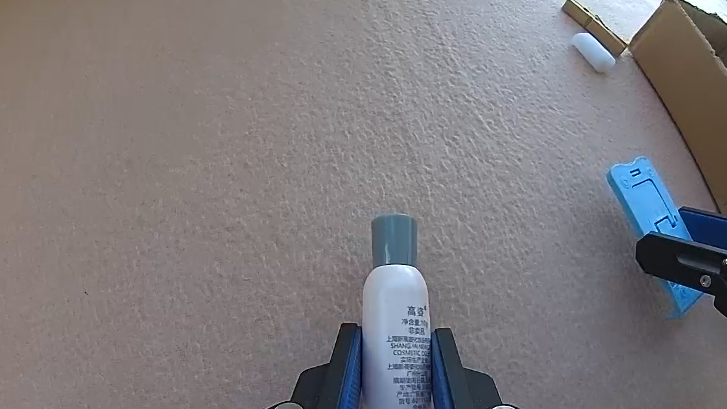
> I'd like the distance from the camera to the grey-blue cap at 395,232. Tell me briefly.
The range from the camera to the grey-blue cap at 395,232 is 124mm.
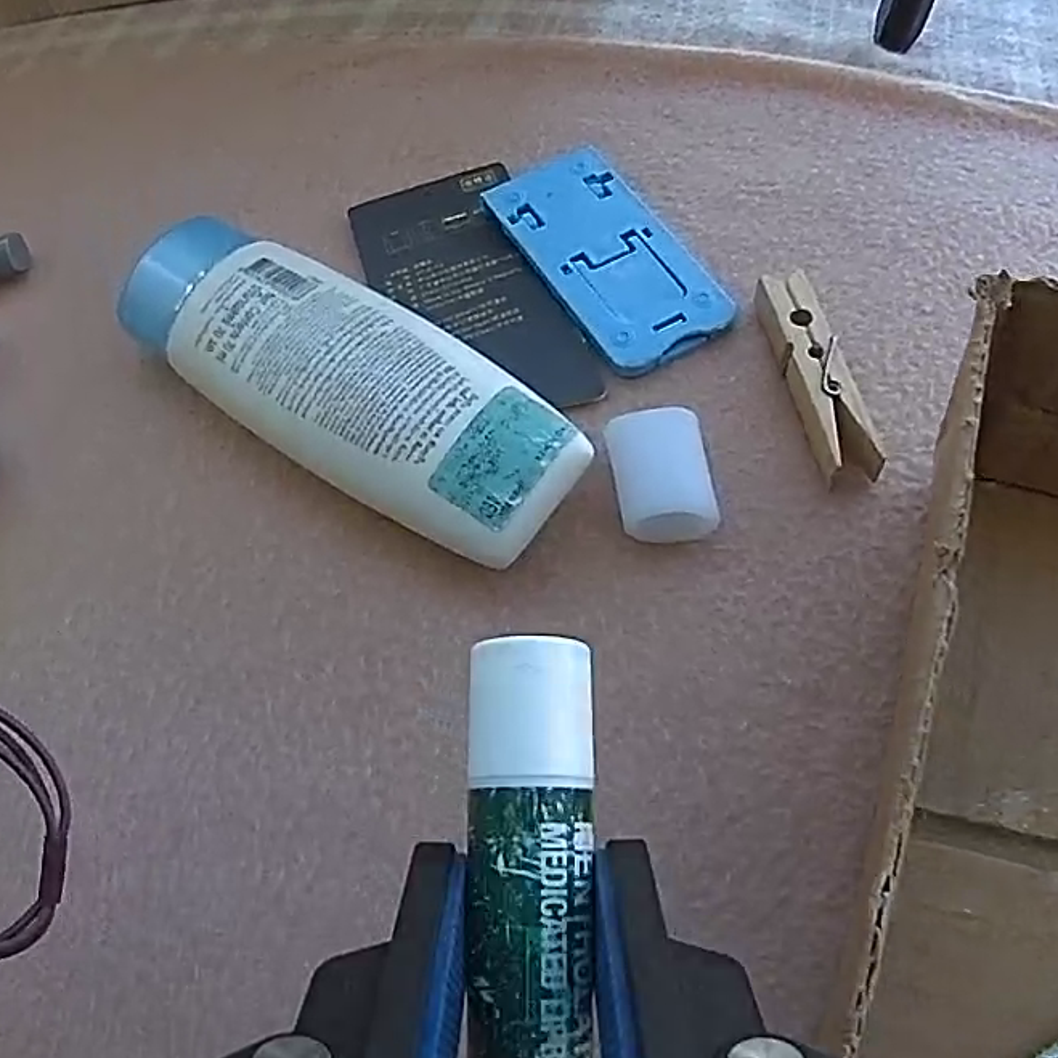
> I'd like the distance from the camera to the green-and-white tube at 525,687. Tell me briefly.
The range from the camera to the green-and-white tube at 525,687 is 119mm.
